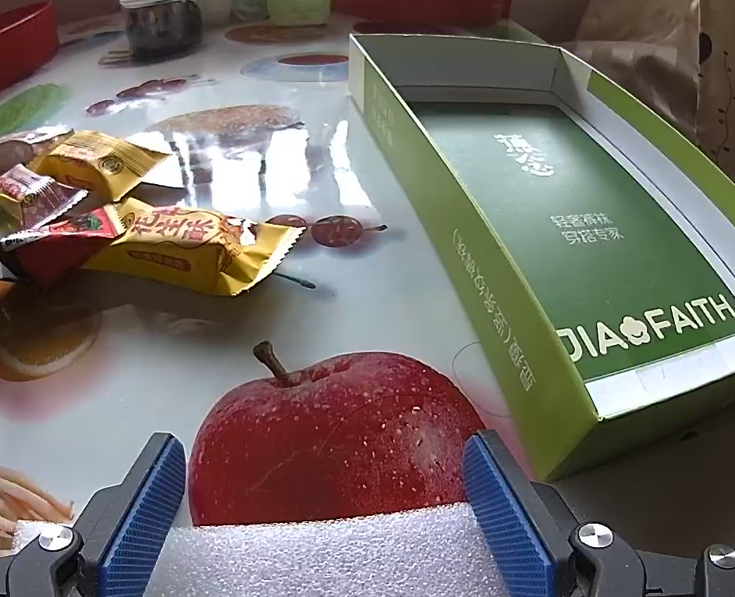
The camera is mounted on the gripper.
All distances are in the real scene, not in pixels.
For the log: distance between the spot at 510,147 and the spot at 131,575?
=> 9.4 inches.
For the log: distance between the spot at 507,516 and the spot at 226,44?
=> 15.4 inches.
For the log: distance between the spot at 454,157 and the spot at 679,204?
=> 4.8 inches.
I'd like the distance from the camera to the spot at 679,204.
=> 8.2 inches.
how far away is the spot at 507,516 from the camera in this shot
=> 3.4 inches.
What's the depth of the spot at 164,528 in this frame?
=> 3.7 inches.
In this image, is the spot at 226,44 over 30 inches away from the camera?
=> No.
